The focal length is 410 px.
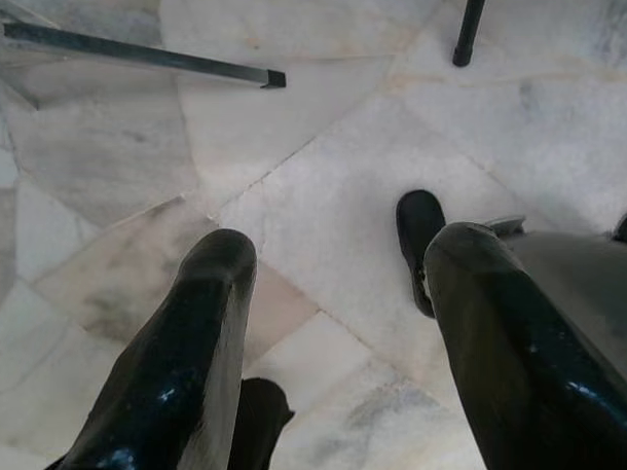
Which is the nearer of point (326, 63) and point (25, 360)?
point (326, 63)

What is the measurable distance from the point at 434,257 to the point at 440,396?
605 mm

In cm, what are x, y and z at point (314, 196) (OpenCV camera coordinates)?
(0.1, -5.6, 61.7)

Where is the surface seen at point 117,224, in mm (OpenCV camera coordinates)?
(-308, -16, 648)

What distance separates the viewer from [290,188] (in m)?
0.62

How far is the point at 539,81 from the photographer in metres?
0.57

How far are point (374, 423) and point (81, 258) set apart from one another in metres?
0.54

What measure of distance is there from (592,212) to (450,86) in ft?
0.88

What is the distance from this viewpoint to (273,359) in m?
0.65

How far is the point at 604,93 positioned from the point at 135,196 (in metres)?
0.69

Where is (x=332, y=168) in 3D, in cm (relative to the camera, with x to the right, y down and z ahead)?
(2.8, -9.8, 60.9)

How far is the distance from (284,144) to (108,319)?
1.325ft

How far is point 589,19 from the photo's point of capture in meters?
0.55

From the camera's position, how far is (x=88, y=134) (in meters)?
0.63

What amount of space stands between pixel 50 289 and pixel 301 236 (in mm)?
429

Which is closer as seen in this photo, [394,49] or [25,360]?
[394,49]

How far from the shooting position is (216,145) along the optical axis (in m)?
0.61

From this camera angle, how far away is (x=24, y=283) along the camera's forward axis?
2.239 ft

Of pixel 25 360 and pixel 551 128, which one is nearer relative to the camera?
pixel 551 128

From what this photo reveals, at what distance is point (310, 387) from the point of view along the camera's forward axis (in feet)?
2.14

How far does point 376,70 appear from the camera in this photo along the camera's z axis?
1.915ft
